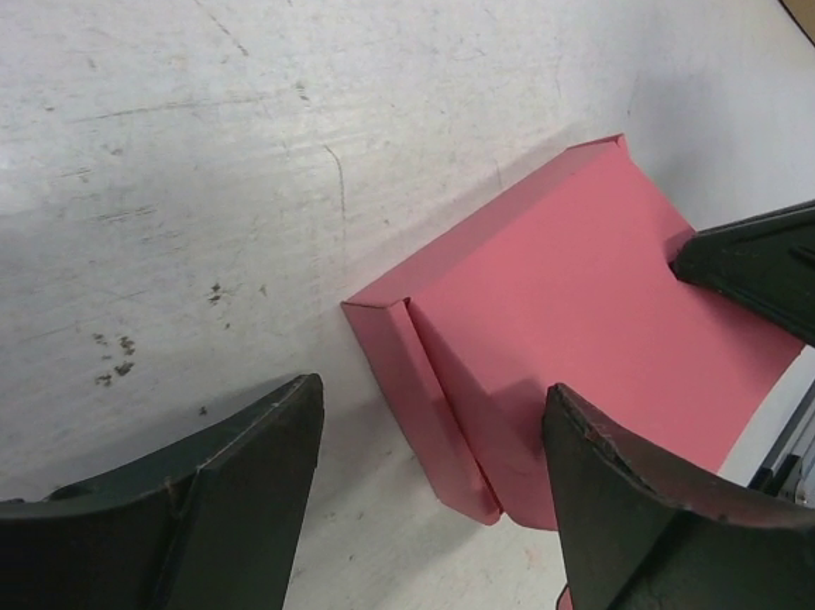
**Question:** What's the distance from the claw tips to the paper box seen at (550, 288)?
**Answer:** It measures 5.1 cm.

